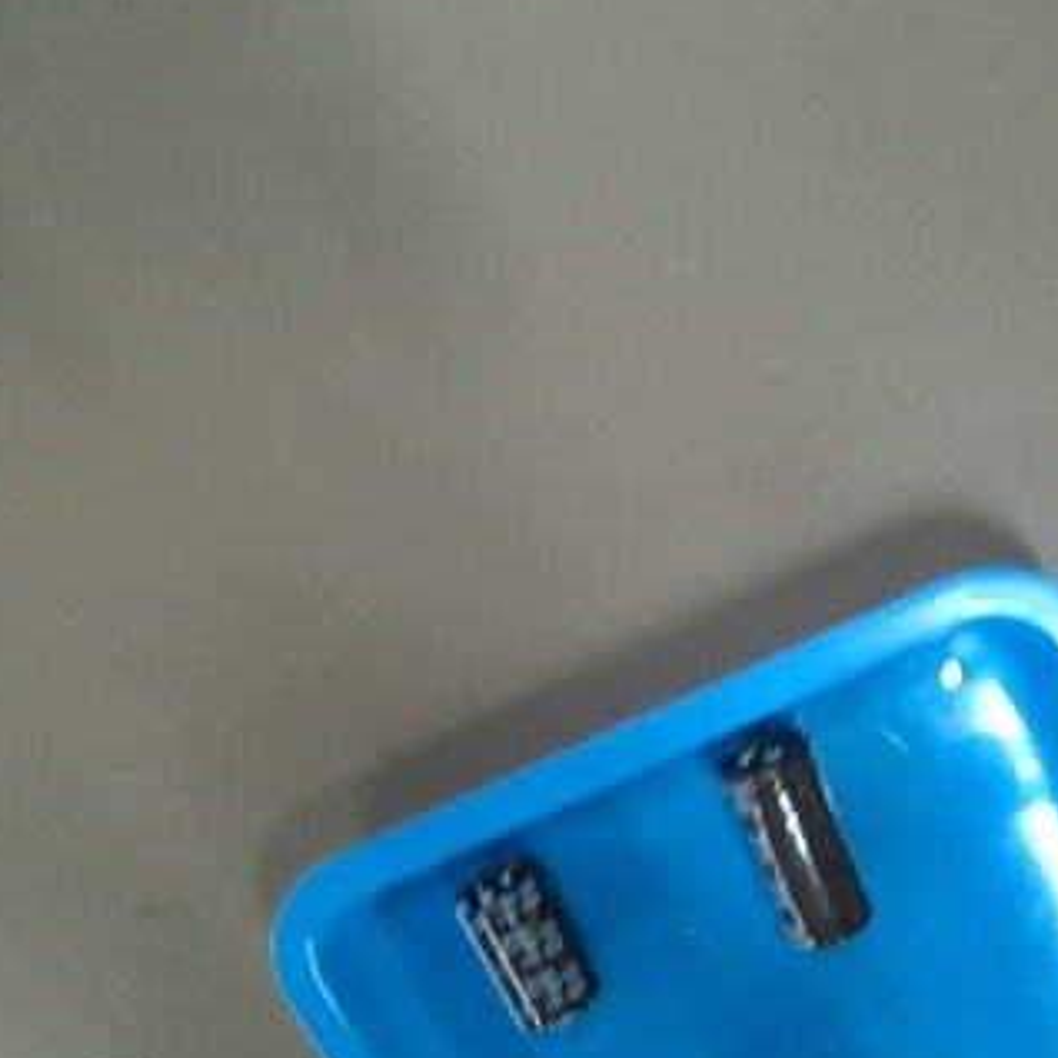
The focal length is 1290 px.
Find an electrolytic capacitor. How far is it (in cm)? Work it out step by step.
Location: (517, 919)
Endpoints: (490, 873), (571, 1018)
Size in the image = sqrt((571 - 490)^2 + (1018 - 873)^2) = 166 px
True size: about 5.1 cm
Depth = focal length * true size / size in the image = 1290 * 5.1 / 166 = 39.6 cm
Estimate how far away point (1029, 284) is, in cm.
35.7
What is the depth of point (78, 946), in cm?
42.2
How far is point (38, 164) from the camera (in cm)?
34.8
